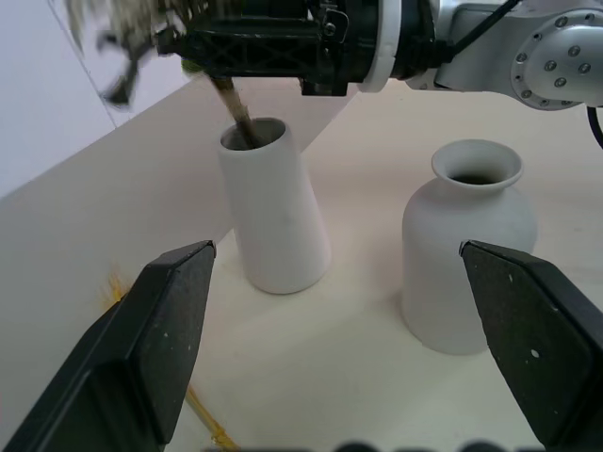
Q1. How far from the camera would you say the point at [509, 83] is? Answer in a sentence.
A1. The point at [509, 83] appears at a camera distance of 8.6 inches.

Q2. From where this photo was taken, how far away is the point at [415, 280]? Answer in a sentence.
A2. The point at [415, 280] lies at roughly 9.8 inches from the camera.

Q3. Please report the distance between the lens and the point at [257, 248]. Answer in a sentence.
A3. From the look of it, the point at [257, 248] is 12.4 inches from the camera.

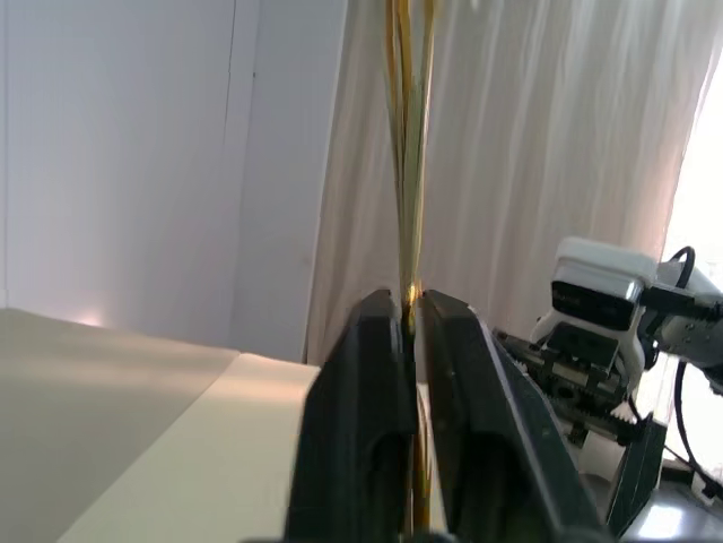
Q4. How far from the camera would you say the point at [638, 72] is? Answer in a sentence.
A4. The point at [638, 72] appears at a camera distance of 48.0 inches.

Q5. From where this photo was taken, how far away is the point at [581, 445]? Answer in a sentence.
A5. The point at [581, 445] lies at roughly 9.2 inches from the camera.

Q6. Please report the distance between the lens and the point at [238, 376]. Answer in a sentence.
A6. From the look of it, the point at [238, 376] is 26.2 inches from the camera.

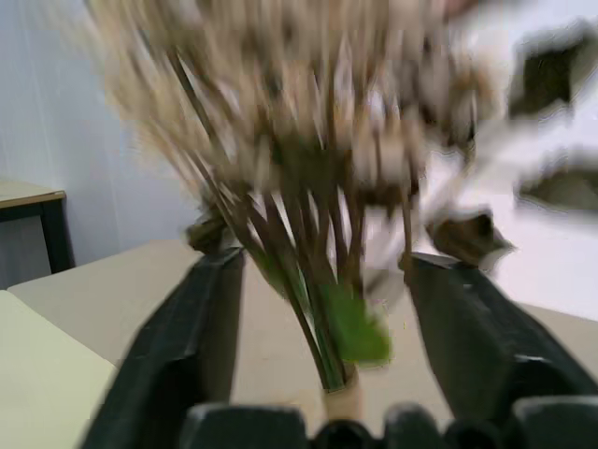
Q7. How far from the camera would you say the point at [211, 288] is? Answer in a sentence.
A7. The point at [211, 288] appears at a camera distance of 3.0 inches.

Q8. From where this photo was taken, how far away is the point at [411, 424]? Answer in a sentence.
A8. The point at [411, 424] lies at roughly 2.2 inches from the camera.

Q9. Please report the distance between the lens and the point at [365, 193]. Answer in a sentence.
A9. From the look of it, the point at [365, 193] is 4.1 inches from the camera.

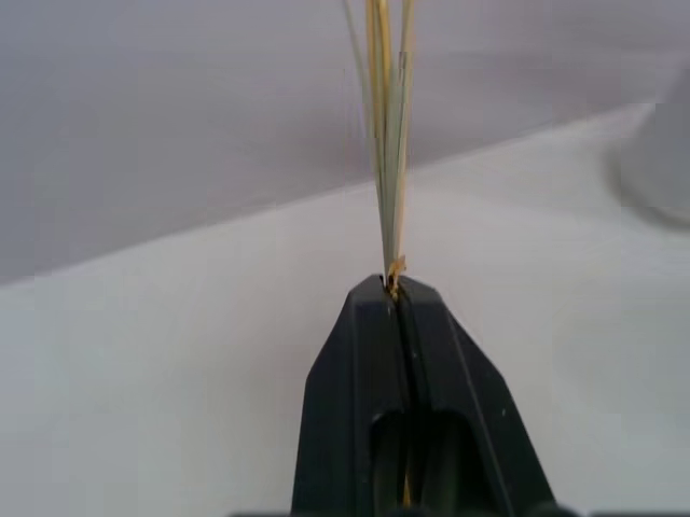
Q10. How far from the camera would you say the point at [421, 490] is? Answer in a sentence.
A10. The point at [421, 490] appears at a camera distance of 2.6 inches.

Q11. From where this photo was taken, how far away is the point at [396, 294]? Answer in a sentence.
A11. The point at [396, 294] lies at roughly 3.3 inches from the camera.

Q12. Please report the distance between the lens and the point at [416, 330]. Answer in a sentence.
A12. From the look of it, the point at [416, 330] is 2.8 inches from the camera.

